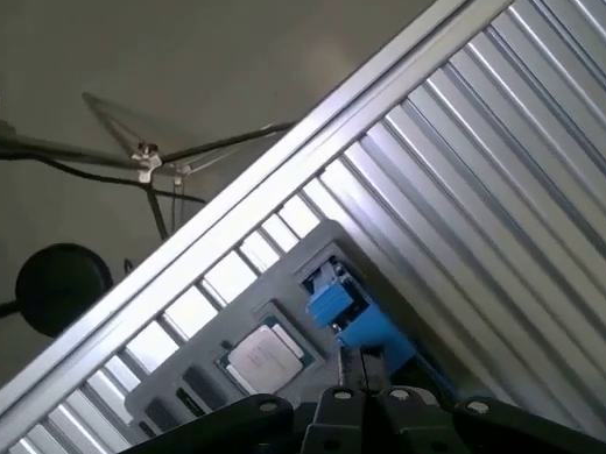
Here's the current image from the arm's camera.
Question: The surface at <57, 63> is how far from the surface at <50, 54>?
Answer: 1.2 inches

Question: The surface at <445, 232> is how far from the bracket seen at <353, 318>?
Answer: 6.9 inches

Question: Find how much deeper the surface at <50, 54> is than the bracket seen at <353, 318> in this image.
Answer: 39.0 inches

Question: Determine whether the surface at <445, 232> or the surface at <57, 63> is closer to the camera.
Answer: the surface at <445, 232>

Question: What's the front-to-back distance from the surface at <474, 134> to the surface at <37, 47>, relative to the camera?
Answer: 33.2 inches

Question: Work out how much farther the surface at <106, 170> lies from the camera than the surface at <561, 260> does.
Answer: 33.8 inches

